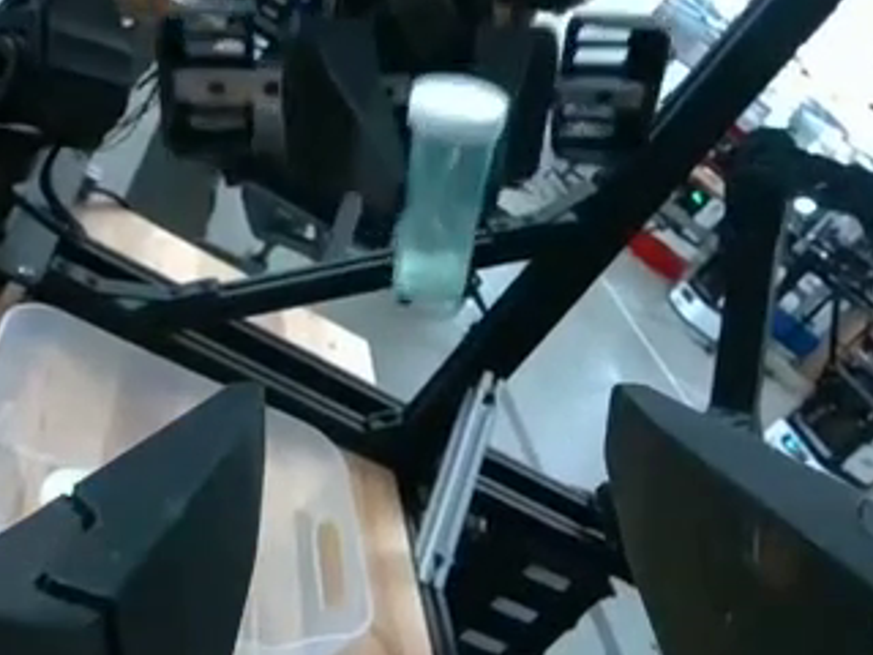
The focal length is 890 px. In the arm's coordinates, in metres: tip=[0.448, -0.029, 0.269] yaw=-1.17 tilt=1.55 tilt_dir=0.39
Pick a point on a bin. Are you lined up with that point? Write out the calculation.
Bin: at (61, 399)
Spot straight below the gripper: below the image
Offset right in the image ≈ -0.047 m
Offset up in the image ≈ 0.339 m
Image right, in the arm's axes = (cos(yaw), sin(yaw)) = (cos(-1.17), sin(-1.17)) = (0.390, -0.921)
Image up, in the arm's axes = (-sin(yaw), cos(yaw)) = (0.921, 0.390)
Move = offset right × image right + offset up × image up = -0.047 × (0.390, -0.921) + 0.339 × (0.921, 0.390) = (0.294, 0.175) m
Goal = tip + move = (0.448, -0.029) + (0.294, 0.175) = (0.742, 0.146) m
Distance to move = √(0.294² + 0.175²) = 0.342 m
Lined up (within 0.02 m)? 0.342 ≥ 0.02, so no
